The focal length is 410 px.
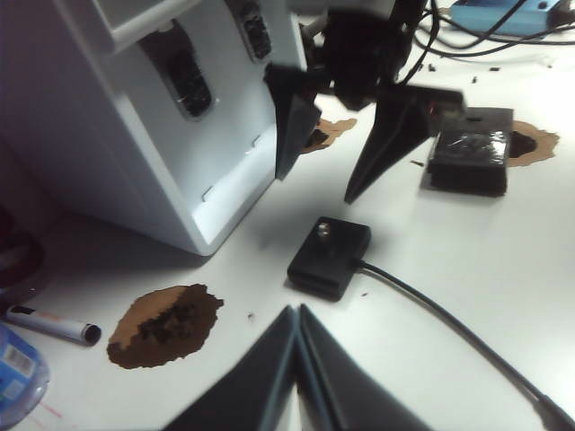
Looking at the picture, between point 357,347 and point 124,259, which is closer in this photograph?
point 357,347

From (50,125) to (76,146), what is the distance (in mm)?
27

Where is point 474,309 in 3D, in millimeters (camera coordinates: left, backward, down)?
(-134, -307, 69)

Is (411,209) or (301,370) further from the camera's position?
(411,209)

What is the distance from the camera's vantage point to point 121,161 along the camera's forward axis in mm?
332

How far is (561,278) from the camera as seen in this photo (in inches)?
12.22

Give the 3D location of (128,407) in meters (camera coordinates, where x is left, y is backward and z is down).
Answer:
(0.131, -0.321, 0.149)

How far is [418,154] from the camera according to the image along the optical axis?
44.9 cm

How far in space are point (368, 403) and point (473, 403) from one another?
0.24 m

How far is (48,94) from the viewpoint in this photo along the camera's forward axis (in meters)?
0.31

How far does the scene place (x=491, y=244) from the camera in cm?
34.5

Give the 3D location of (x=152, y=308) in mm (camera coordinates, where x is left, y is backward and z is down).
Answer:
(135, -384, 86)

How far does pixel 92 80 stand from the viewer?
26.9 cm

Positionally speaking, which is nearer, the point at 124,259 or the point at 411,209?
the point at 411,209

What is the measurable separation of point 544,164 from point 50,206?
55.5 centimetres

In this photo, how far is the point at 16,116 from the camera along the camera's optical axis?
0.38m

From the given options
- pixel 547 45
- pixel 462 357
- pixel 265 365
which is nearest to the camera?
pixel 265 365

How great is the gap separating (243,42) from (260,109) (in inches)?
4.31

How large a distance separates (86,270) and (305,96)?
307 mm

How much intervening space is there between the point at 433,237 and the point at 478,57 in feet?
1.12

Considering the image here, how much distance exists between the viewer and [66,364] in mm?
365

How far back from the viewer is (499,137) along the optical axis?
1.306 ft

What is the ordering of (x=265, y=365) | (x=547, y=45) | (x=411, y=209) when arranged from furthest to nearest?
(x=547, y=45), (x=411, y=209), (x=265, y=365)
